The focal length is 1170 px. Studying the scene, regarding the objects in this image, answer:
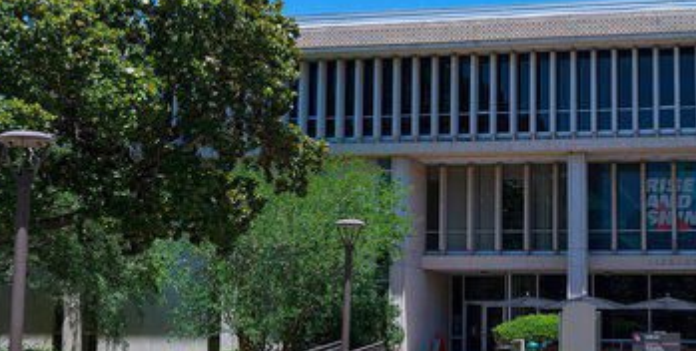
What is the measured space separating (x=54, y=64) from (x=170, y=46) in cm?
266

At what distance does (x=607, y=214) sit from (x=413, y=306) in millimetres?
8075

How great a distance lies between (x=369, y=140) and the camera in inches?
1739

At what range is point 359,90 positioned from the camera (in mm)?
44762

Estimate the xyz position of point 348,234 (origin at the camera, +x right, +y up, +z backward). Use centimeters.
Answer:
(2, -128, -2542)

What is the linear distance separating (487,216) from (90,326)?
15.4 m

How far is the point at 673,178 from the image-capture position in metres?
42.5

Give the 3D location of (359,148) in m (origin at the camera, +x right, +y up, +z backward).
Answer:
(0.48, 1.01, -44.02)

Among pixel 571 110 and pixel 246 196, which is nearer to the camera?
pixel 246 196

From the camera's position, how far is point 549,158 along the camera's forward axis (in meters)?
43.6

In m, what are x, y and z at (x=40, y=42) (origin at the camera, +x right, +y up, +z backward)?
(-5.91, 2.57, -23.15)

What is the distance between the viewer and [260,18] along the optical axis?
26.6 m

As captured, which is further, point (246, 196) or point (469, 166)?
point (469, 166)

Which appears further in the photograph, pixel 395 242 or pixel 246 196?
pixel 395 242

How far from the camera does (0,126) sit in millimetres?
22789

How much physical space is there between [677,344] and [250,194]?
1526 cm

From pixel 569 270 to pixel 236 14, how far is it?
20862 millimetres

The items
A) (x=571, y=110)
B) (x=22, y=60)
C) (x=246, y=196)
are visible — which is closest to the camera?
(x=22, y=60)

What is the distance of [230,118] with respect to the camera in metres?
27.4

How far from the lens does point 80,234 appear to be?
2787 cm

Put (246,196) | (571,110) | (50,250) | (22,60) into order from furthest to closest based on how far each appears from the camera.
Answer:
(571,110) > (50,250) > (246,196) > (22,60)

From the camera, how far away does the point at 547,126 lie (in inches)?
1700

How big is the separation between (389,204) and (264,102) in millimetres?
11388
